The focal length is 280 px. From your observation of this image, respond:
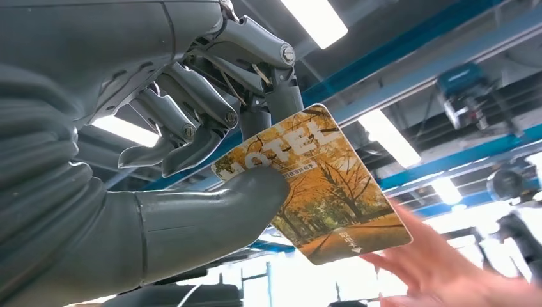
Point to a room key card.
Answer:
[320, 185]

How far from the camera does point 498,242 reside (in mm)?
1377
